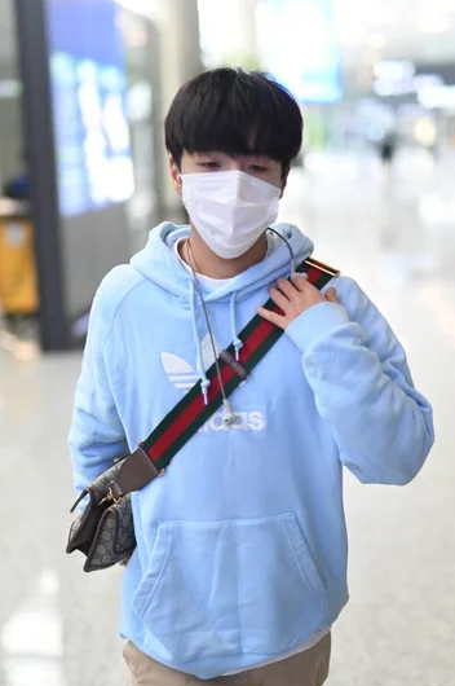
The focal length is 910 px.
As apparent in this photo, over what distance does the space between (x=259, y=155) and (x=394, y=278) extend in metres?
7.78

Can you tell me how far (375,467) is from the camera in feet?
3.95

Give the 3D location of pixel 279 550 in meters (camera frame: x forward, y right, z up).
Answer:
(1.27, 0.07, -0.29)

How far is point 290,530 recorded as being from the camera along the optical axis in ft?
4.15

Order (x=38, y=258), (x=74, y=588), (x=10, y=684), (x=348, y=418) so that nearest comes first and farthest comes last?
1. (x=348, y=418)
2. (x=10, y=684)
3. (x=74, y=588)
4. (x=38, y=258)

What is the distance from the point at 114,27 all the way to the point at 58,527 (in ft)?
18.0

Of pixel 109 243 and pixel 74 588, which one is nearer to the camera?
pixel 74 588

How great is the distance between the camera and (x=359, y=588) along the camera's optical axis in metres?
2.87

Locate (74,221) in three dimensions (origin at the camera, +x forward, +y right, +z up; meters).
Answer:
(6.43, -1.08, 0.85)

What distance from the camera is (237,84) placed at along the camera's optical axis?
3.83 ft

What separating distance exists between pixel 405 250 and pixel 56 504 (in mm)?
7867

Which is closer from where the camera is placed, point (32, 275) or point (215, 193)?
point (215, 193)

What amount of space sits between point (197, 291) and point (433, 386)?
408cm

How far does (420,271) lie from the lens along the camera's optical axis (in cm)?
930

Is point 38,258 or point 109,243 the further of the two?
point 109,243

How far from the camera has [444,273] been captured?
357 inches

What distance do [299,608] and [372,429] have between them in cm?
33

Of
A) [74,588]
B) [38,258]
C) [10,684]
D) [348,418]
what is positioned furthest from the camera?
[38,258]

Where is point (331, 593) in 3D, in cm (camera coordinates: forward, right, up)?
(135, 16, -37)

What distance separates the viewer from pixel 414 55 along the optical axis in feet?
94.9

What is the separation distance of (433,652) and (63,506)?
1.69 m

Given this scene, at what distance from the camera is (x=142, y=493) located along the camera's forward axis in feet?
4.32

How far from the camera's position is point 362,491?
146 inches
